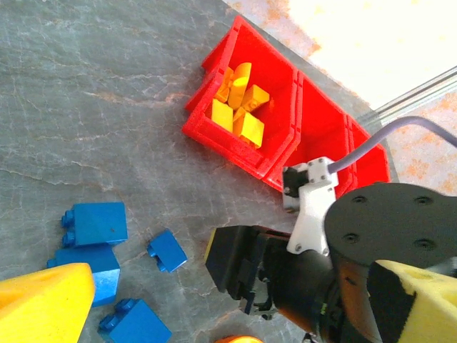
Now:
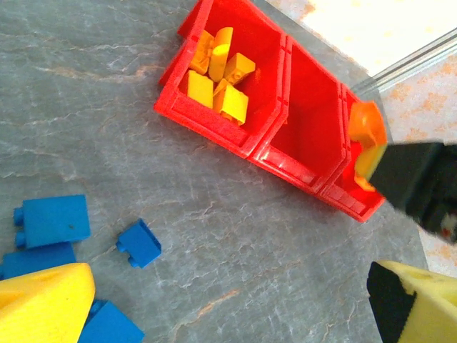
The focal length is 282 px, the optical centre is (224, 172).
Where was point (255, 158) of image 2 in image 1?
[269, 179]
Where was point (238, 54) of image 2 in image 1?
[254, 86]
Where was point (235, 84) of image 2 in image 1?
[251, 112]
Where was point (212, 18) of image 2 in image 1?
[235, 55]
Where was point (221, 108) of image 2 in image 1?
[241, 133]
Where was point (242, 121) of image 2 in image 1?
[258, 145]
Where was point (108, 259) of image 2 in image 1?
[137, 264]
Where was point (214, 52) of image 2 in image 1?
[234, 83]
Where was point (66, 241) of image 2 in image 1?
[108, 242]
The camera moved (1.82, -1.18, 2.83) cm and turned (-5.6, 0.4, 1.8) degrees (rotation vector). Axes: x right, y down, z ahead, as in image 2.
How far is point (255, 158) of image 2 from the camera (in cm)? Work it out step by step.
In image 1: (269, 179)
Lens distortion: small
With the camera's turn undone = (269, 179) rotated by (5.6, -0.4, -1.8) degrees = (267, 150)
Shift in x = 267 − 255 = 12 px
Pixels from centre = 267 − 224 = 43 px
Depth = (focal length × move right − pixels from centre × move ahead) ÷ shift = (282 × 1.82 − 43 × 2.83) ÷ 12 = (513.24 − 121.69) ÷ 12 = 391.55 ÷ 12 = 32.6 cm
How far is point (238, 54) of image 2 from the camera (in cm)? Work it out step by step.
In image 1: (254, 86)
Lens distortion: small
With the camera's turn undone = (254, 86) rotated by (5.6, -0.4, -1.8) degrees = (250, 54)
Shift in x = 250 − 238 = 12 px
Pixels from centre = 250 − 224 = 26 px
Depth = (focal length × move right − pixels from centre × move ahead) ÷ shift = (282 × 1.82 − 26 × 2.83) ÷ 12 = (513.24 − 73.58) ÷ 12 = 439.66 ÷ 12 = 36.6 cm
